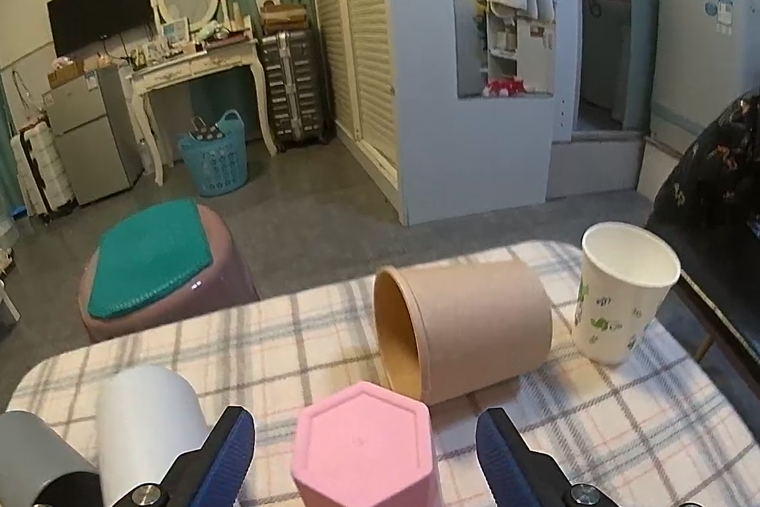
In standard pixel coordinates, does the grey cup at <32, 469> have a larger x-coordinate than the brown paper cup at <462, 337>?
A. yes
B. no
B
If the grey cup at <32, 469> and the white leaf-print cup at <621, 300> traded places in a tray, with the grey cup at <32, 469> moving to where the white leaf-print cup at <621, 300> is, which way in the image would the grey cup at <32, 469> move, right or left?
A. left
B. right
B
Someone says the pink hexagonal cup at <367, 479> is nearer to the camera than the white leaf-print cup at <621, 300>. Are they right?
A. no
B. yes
B
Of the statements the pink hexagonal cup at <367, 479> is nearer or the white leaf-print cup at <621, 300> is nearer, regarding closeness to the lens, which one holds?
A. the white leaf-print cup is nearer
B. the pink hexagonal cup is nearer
B
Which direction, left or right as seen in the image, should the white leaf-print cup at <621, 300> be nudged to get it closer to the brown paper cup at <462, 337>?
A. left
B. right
A
